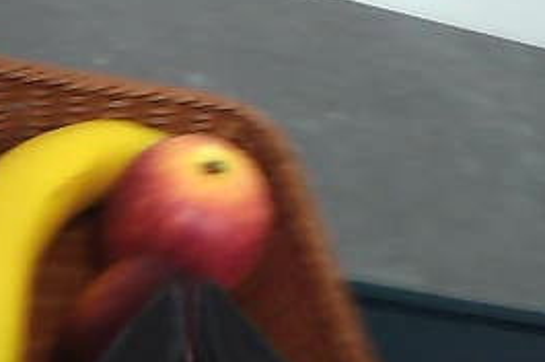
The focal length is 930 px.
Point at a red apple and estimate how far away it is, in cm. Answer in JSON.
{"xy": [190, 208], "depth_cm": 37.2}
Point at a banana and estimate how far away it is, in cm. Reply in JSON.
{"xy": [62, 169], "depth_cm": 39.7}
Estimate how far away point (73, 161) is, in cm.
40.4
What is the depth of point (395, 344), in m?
0.447
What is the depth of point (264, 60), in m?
0.663
